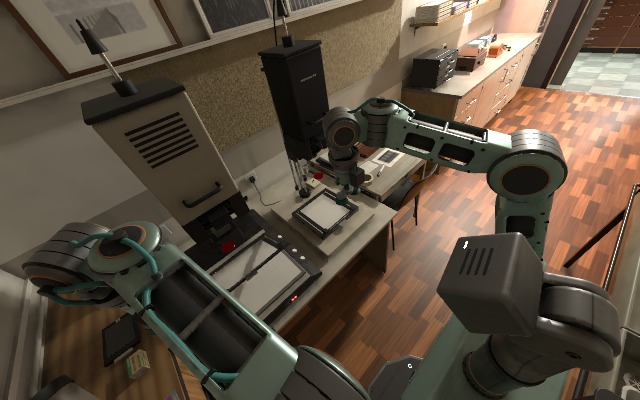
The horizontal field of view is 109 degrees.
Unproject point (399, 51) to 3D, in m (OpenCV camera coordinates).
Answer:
(0.734, -1.370, 2.103)

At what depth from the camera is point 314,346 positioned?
5.227 feet

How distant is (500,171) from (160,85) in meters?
0.74

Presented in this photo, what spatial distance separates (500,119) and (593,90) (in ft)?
5.24

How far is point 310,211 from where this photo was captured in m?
1.42

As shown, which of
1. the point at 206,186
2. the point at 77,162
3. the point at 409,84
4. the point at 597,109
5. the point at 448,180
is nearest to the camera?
the point at 206,186

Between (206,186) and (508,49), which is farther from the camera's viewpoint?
(508,49)

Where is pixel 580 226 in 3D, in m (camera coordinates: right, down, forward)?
(2.181, 0.222, 1.908)

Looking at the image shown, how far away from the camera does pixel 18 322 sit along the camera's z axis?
2.865ft

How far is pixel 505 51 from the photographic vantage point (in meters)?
2.64

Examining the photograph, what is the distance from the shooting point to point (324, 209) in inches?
55.45

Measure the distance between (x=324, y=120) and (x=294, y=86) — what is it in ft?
1.37

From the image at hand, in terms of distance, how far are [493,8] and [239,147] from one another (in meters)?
3.89

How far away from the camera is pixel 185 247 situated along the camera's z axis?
4.745ft

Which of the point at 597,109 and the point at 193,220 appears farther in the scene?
the point at 597,109

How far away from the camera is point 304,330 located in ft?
5.50

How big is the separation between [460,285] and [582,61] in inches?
262.73

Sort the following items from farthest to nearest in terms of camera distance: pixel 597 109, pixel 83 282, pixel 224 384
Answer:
1. pixel 597 109
2. pixel 83 282
3. pixel 224 384

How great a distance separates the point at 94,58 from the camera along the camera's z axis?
854mm

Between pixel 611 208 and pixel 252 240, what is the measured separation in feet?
9.84

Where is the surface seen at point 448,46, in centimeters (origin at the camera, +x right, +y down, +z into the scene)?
(149.5, -178.6, 265.2)

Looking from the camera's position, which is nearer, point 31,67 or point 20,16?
point 20,16

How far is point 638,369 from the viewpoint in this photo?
743mm
